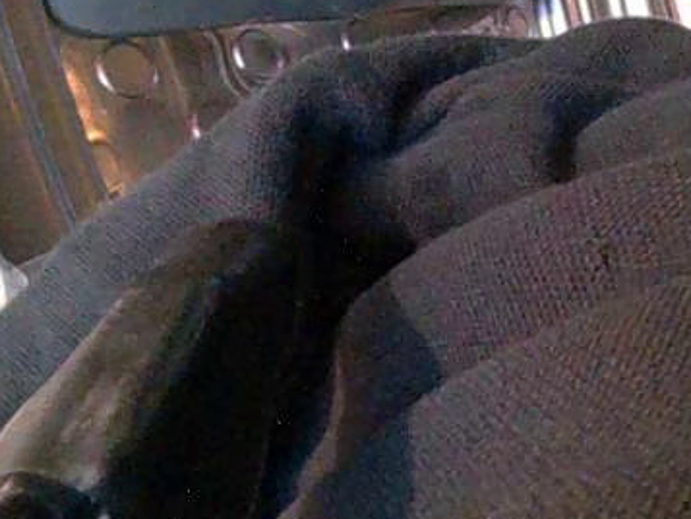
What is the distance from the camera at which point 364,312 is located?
0.332 feet

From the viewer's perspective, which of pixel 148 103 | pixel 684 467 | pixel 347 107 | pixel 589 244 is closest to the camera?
pixel 684 467

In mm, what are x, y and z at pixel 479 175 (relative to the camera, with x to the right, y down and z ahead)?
(19, -12, 108)

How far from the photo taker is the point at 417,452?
7.7 centimetres

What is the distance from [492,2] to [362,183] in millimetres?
373

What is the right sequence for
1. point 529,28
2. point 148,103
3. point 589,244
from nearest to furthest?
point 589,244, point 148,103, point 529,28

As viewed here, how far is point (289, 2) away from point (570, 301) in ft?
0.965

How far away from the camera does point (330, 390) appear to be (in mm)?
97

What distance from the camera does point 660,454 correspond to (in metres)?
0.059

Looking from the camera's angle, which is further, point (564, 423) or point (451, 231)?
point (451, 231)

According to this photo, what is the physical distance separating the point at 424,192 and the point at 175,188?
0.035m

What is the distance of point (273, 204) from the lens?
4.05 inches

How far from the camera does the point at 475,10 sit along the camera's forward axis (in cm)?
45.4

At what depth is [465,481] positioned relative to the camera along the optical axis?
0.071 m

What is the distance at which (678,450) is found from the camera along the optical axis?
5.8 cm

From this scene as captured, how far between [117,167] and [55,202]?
0.106 ft

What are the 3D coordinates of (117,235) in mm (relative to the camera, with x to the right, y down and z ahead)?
(-31, -3, 113)

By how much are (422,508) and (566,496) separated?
16mm

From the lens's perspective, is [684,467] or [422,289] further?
[422,289]

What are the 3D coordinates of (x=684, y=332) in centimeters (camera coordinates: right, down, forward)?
(3.0, 0.6, 6.6)

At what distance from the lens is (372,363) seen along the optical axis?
0.312 ft
